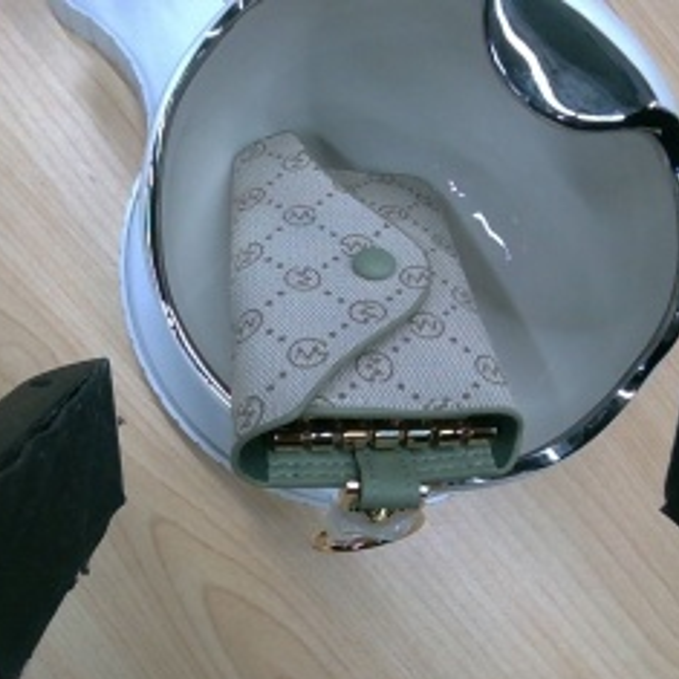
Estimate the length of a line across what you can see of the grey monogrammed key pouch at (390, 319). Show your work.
Actual span ≈ 5.7 cm
Opposite edges: (235, 319), (478, 319)
Span in pixels = 478 - 235 = 243 px
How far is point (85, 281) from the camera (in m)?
0.216
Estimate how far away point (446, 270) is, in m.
0.161
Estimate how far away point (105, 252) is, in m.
0.219
